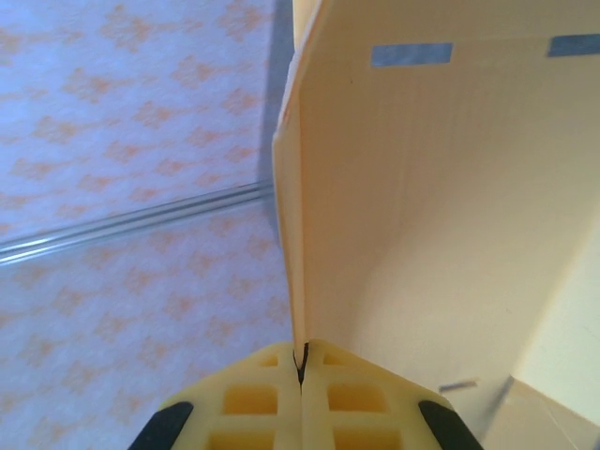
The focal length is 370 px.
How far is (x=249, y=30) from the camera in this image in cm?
43.8

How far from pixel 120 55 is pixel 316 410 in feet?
1.523

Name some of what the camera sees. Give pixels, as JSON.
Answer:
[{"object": "paper box", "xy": [431, 207]}]

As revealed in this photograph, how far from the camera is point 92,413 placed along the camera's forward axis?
616 millimetres

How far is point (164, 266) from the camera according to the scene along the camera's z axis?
0.736 metres

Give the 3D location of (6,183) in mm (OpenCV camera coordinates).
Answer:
(-438, -57, 533)

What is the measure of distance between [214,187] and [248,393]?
72.4 cm

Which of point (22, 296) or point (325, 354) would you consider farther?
point (22, 296)

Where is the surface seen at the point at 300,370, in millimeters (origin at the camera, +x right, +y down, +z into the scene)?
(-1, 30, 75)

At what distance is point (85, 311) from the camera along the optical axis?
67.7cm

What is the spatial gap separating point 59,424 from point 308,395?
73.9 centimetres

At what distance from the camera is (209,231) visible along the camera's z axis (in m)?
0.782

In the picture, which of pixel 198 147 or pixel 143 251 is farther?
pixel 143 251

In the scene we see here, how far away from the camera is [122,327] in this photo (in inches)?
26.67

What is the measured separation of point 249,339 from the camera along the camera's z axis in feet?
2.332

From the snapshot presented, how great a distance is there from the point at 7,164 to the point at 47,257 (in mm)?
262

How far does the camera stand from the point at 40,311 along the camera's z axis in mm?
663

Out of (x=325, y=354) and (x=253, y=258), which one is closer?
(x=325, y=354)
